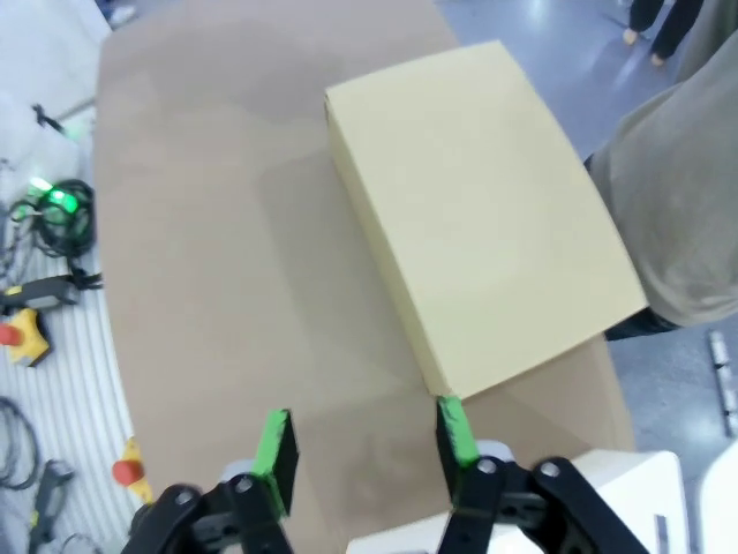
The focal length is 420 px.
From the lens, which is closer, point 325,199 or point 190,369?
point 190,369

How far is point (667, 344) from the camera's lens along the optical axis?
129.4 centimetres

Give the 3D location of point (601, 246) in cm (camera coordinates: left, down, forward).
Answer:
(-22.6, -3.8, 36.2)

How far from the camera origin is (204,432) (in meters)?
0.44

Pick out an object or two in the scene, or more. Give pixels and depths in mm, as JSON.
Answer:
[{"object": "box", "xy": [484, 207], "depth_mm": 374}]

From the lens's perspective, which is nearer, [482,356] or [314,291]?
[482,356]

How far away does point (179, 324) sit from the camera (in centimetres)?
47.0

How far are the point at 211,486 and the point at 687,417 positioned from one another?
165.0 cm

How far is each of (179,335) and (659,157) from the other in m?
0.65

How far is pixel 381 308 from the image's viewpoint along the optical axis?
1.557 feet

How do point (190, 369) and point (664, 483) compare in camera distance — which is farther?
point (190, 369)

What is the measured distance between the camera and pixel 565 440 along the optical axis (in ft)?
1.43

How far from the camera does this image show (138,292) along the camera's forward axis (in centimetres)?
47.9

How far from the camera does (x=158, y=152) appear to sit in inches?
20.81

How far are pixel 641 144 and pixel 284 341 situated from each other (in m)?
0.54

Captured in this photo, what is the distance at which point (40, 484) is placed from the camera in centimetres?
49.4

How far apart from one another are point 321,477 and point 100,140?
589 millimetres

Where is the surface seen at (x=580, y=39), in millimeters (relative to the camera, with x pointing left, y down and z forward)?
(-1125, -1307, 1749)
